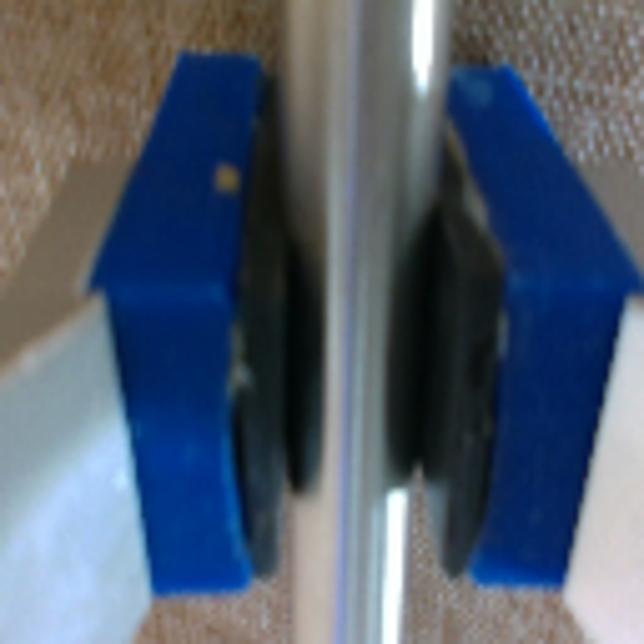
The actual distance between point [545, 616] and point [560, 42] is close to 3.0 in.
Out of point [545, 616] and point [576, 83], closest to the camera is point [576, 83].
Point [52, 163] is at a depth of 3.7 in.
Point [540, 47] sits 3.3 in from the camera.
The distance of point [576, 83] from point [12, 57] is about 3.1 in.
The distance from the camera to point [12, 57] comes out to 3.6 in.
Point [52, 163] and point [540, 32] sit about 2.8 in from each other.
